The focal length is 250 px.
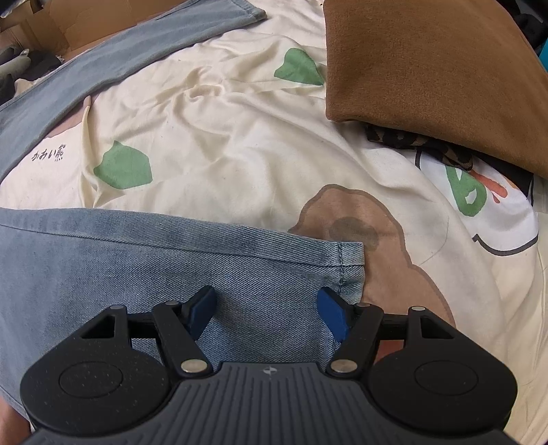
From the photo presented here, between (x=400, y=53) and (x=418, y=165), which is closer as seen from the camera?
(x=400, y=53)

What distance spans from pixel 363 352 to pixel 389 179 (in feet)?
0.41

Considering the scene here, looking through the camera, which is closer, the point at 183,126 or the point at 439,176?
the point at 439,176

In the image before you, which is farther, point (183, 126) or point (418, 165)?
point (183, 126)

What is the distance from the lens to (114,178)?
0.20 meters

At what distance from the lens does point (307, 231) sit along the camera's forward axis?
5.99 inches

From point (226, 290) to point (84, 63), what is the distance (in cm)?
53.4

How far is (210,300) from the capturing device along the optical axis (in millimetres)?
116

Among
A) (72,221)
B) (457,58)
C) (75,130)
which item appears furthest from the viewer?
(75,130)

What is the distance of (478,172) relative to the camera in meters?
0.14

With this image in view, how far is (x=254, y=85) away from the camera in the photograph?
0.693 feet

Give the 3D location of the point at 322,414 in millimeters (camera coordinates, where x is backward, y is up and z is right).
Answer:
(-40, -40, 11)

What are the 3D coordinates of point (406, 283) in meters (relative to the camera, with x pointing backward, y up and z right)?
(-0.132, -0.039, 0.082)

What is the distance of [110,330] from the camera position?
2.84 inches

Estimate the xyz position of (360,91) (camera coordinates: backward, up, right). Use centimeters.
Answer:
(-14.7, 8.7, 6.1)

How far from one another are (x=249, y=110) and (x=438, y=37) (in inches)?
6.60

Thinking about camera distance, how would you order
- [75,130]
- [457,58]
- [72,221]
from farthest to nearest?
[75,130] → [72,221] → [457,58]

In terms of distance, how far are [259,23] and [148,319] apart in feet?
1.24

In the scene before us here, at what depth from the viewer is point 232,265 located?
0.481 feet

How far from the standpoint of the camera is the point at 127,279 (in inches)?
5.87

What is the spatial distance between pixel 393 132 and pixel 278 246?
0.12 metres

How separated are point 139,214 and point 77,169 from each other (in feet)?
0.44

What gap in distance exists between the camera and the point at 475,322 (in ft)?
0.35
